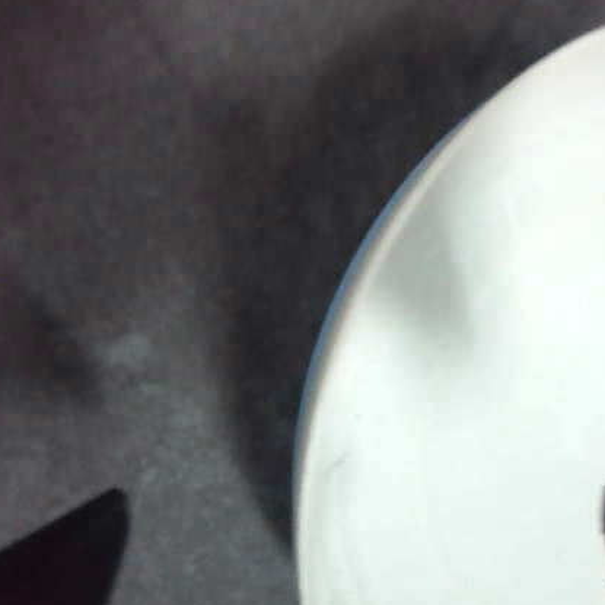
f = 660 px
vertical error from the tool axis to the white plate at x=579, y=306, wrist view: Up 1.7 centimeters.
